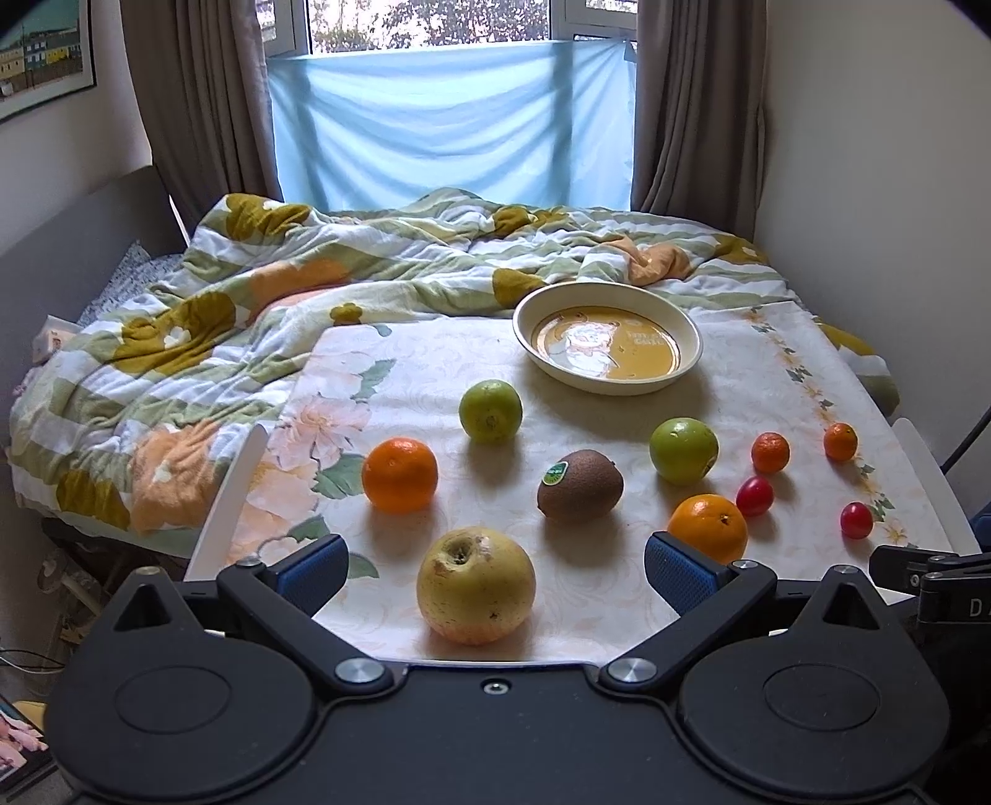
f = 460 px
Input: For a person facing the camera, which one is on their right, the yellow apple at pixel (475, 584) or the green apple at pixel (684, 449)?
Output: The yellow apple
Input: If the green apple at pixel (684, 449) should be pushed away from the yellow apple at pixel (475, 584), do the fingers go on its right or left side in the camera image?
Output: Left
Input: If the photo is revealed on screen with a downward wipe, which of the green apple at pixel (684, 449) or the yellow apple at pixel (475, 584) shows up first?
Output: The green apple
